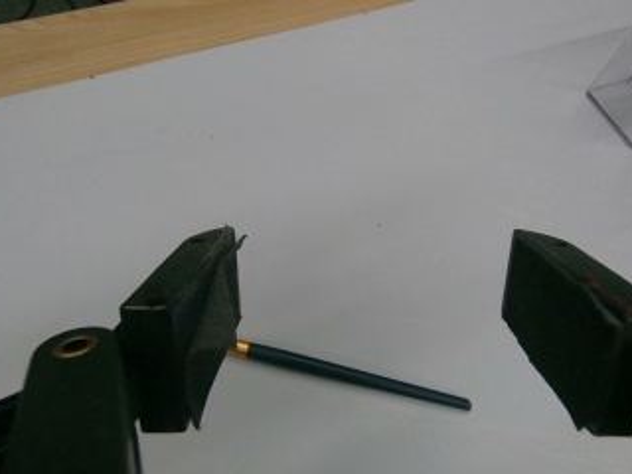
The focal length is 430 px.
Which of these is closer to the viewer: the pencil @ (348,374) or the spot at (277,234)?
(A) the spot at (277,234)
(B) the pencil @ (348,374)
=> B
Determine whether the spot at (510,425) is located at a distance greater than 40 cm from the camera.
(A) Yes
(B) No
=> B
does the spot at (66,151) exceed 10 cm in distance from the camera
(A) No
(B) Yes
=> B
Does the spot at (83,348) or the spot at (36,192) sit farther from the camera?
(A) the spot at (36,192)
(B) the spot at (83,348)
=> A
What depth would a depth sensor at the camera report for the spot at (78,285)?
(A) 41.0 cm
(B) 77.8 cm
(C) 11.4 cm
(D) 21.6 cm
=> D
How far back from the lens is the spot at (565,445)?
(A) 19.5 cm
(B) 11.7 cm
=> A
